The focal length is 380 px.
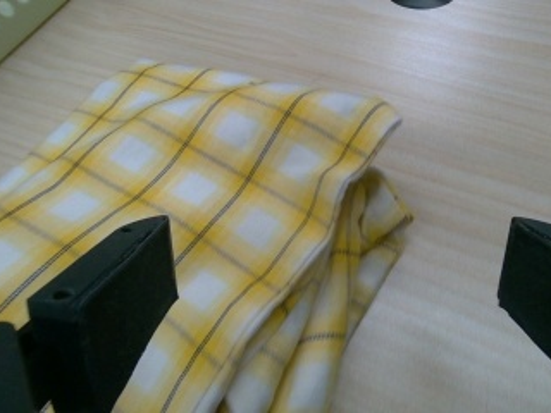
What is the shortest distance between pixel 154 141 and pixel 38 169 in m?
0.061

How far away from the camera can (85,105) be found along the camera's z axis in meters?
0.192

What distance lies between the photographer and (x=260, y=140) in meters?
0.147

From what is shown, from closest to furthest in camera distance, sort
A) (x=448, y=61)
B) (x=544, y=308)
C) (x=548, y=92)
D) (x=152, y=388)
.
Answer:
(x=544, y=308), (x=152, y=388), (x=548, y=92), (x=448, y=61)

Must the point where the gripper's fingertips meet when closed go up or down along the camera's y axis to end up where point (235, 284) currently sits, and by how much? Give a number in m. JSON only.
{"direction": "down", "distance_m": 0.020}

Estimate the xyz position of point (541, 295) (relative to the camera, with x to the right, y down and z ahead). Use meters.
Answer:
(0.058, 0.019, 0.077)

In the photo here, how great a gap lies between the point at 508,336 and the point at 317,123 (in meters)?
0.108

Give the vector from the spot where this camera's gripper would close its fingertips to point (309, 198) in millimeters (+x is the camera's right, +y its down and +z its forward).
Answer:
(-4, -9, 25)

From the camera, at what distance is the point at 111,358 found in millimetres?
69

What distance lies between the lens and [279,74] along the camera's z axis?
22.3cm

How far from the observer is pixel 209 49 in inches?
9.60

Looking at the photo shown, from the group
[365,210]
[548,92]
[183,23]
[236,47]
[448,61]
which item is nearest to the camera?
[365,210]

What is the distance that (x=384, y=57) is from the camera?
0.216 metres

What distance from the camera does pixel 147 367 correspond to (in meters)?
0.122

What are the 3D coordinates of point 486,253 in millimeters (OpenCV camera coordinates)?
(89, 20, 151)

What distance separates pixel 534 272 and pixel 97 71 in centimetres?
26.4

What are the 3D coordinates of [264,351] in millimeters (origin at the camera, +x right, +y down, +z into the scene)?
(-3, 46, 119)

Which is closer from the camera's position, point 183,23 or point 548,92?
point 548,92

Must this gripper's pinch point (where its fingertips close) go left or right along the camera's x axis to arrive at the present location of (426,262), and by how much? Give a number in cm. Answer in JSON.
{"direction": "right", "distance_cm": 4.7}

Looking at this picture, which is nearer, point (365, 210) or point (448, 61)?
point (365, 210)

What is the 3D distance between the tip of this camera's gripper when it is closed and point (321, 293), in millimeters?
32

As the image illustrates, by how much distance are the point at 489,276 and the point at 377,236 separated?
49mm

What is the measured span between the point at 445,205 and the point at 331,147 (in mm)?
66

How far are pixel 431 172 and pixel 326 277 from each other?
0.080 metres

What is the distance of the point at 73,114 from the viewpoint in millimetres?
190

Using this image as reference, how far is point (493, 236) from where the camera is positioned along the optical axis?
15.4 centimetres

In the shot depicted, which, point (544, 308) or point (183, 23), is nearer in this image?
point (544, 308)
